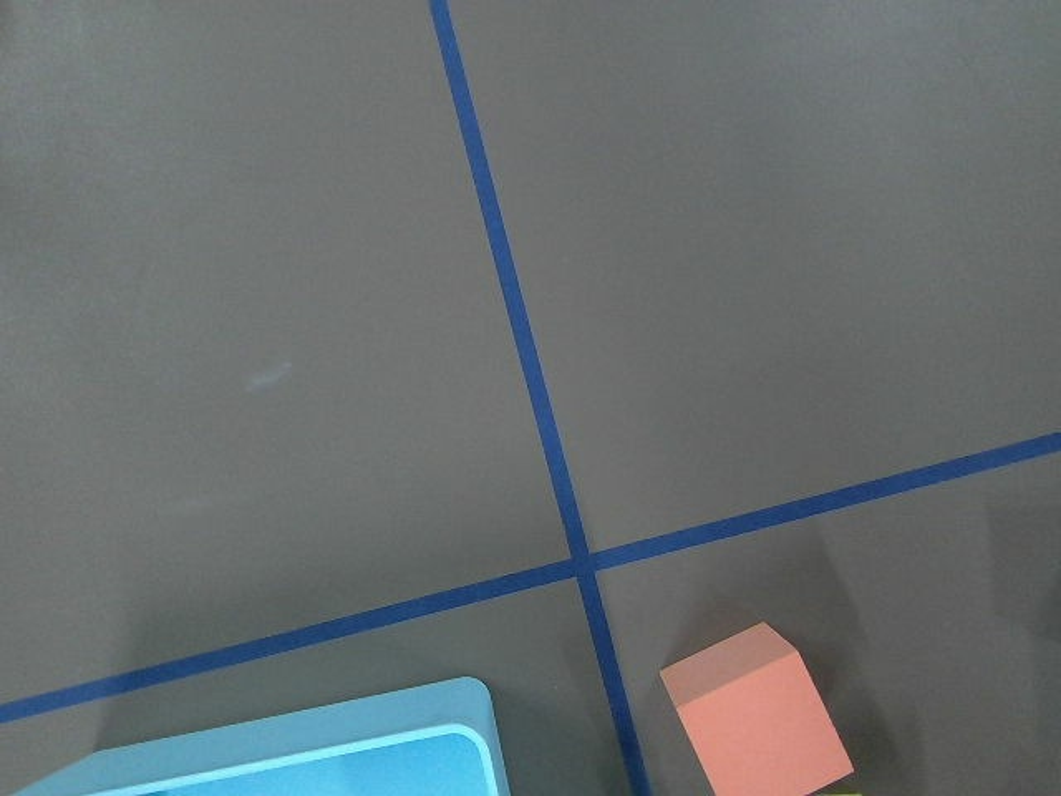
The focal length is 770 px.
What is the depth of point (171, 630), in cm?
42.0
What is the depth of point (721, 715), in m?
0.354
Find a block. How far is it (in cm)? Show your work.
Location: (756, 722)
Opposite edges: (694, 751), (817, 693)
Size in pixels = √((817 − 694)² + (751 − 693)²) = 136 px
Actual size ≈ 6.2 cm
Depth = focal length × actual size / size in pixels = 770 × 6.2 / 136 = 35.1 cm
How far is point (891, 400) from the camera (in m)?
0.420
